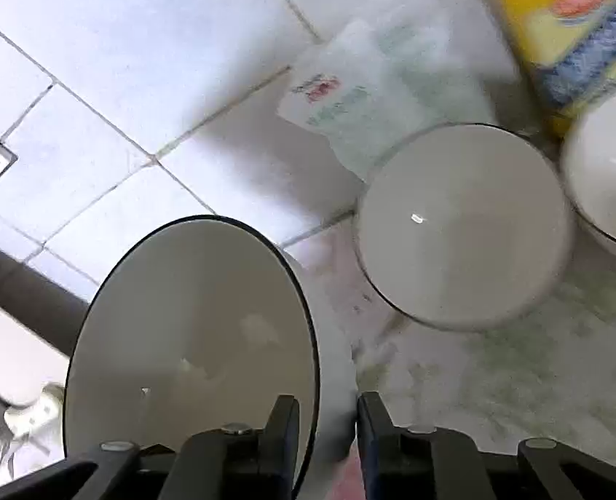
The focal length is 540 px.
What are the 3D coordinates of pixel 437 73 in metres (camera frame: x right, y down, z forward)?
(0.076, -0.106, 0.307)

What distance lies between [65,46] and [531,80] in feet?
0.951

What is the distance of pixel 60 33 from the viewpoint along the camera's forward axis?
0.302 metres

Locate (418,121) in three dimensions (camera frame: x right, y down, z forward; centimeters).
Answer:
(6.7, -7.9, 32.2)

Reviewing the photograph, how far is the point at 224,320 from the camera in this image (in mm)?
184

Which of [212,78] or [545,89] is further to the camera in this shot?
[212,78]

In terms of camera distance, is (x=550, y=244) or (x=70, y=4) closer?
(x=550, y=244)

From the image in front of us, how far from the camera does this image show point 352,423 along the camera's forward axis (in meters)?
0.132

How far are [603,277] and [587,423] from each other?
8.6 cm

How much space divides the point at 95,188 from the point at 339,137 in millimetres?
203

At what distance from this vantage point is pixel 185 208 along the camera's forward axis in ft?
1.403

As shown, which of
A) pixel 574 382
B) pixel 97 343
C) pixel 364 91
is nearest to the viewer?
pixel 97 343

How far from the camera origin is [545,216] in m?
0.269

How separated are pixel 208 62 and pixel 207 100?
2.9 centimetres

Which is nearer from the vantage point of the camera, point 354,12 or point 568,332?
point 568,332

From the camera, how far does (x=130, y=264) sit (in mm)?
180

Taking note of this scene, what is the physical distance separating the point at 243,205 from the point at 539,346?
0.817ft

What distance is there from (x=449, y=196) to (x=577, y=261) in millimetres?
85

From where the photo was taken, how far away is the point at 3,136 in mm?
356

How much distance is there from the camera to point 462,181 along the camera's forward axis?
0.307m

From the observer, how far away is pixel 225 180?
40.8 cm

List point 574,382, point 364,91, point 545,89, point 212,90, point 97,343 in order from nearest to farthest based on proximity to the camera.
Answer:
point 97,343
point 574,382
point 545,89
point 364,91
point 212,90

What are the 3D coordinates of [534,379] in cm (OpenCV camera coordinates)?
(12.2, 6.9, 26.9)
